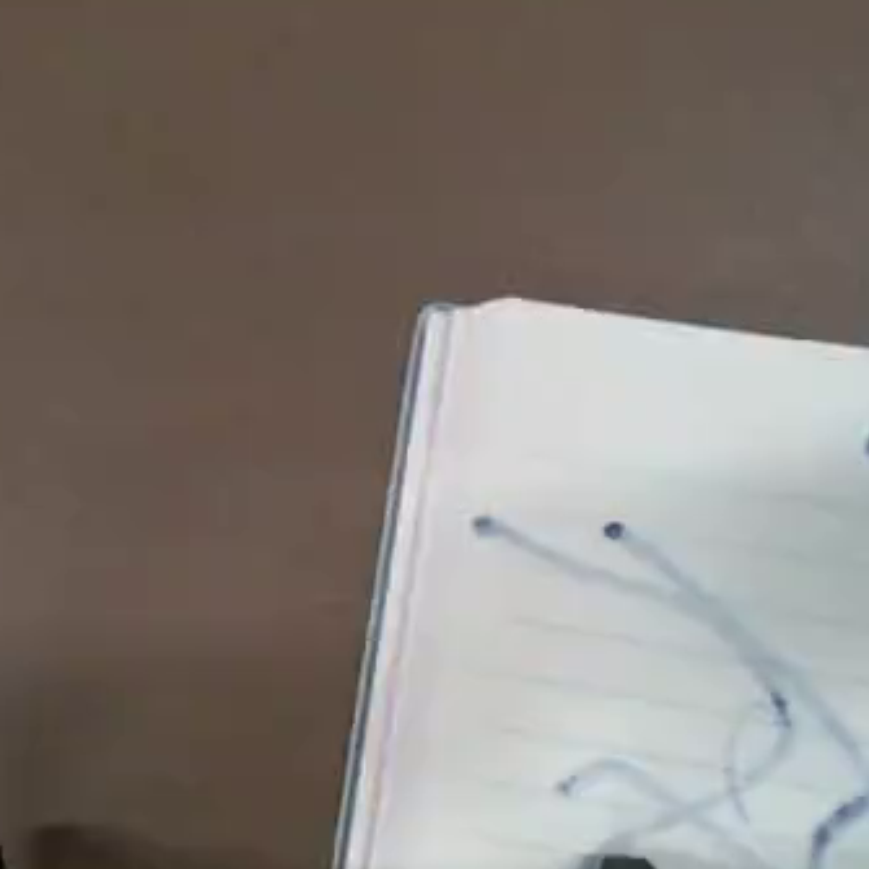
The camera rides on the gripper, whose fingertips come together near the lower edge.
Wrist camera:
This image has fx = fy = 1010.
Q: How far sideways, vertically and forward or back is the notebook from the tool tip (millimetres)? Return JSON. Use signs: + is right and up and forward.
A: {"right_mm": 72, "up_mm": 40, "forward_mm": -7}
